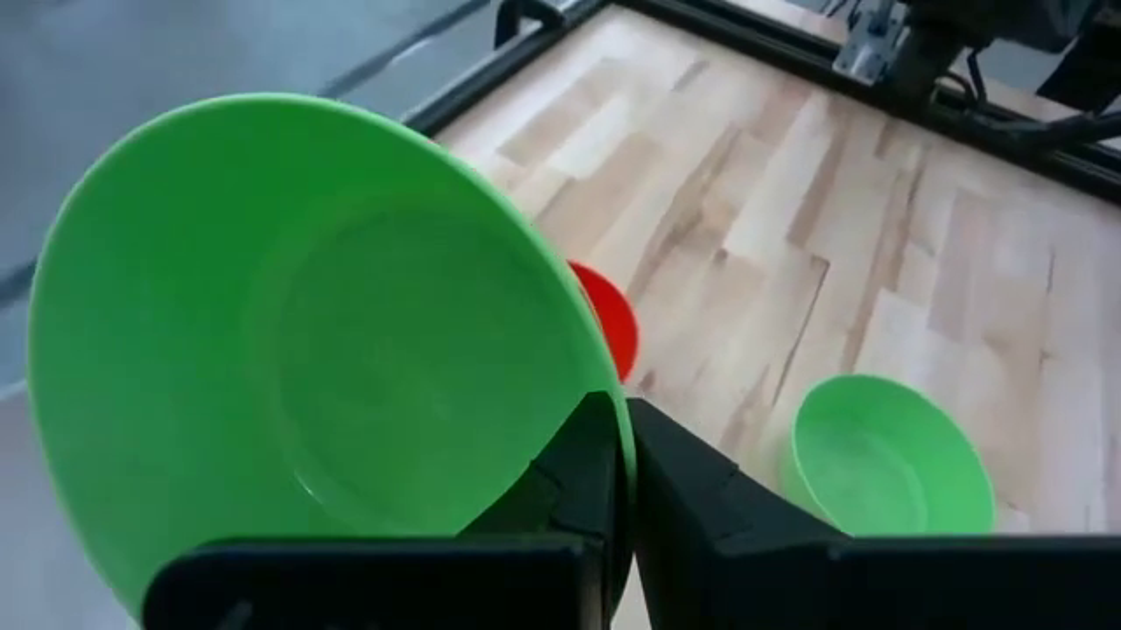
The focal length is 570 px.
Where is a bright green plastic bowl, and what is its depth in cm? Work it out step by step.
Position in the image: (885, 475)
Edge pixels: (785, 455), (978, 455)
Apparent size = 978 - 785 = 193 px
Physical size ~ 12.2 cm
Depth = focal length * physical size / apparent size = 570 * 12.2 / 193 = 36.0 cm
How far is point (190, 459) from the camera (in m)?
0.14
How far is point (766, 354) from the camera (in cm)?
42.4
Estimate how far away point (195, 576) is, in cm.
3.6
